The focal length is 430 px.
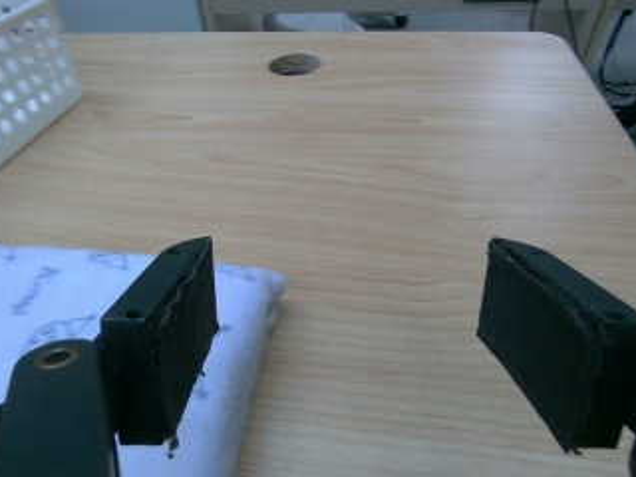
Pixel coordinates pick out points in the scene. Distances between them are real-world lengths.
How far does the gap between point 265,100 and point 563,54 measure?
27.0 cm

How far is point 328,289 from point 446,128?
0.543ft

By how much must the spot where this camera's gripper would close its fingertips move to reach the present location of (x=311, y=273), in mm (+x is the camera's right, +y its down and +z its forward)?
(-11, 11, 105)

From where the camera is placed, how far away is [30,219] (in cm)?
25.9

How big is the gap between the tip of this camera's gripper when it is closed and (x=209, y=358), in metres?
0.07

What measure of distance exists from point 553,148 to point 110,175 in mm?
294

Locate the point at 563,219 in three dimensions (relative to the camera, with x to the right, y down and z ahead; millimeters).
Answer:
(133, -10, 236)

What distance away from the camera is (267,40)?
1.464ft

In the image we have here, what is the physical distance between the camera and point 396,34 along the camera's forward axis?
0.44m

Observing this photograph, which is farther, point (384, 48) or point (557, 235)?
point (384, 48)

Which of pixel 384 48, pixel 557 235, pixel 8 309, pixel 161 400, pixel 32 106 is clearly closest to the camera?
pixel 161 400

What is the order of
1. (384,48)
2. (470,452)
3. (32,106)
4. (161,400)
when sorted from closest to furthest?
(161,400)
(470,452)
(32,106)
(384,48)

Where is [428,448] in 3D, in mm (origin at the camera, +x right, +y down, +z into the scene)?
(40, 75, 155)

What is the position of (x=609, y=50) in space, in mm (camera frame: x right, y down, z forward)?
(1016, -656, 1511)

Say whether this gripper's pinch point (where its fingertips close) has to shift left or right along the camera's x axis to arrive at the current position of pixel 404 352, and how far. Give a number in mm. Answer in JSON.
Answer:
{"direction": "right", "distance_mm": 29}

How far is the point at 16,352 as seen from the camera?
162 millimetres

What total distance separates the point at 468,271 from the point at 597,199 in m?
0.10

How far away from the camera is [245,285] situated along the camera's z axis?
0.17 metres

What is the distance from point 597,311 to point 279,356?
5.41 inches

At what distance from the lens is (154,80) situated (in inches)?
15.45

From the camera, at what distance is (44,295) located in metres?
0.18

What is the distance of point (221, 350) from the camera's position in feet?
0.50

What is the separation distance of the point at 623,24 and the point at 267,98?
171.2 centimetres

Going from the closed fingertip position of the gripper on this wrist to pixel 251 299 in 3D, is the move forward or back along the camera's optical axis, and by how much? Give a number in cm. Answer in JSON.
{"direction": "forward", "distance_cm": 5.8}

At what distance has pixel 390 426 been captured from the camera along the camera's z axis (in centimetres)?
16.1

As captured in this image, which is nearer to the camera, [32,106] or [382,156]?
[382,156]

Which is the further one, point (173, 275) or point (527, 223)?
point (527, 223)
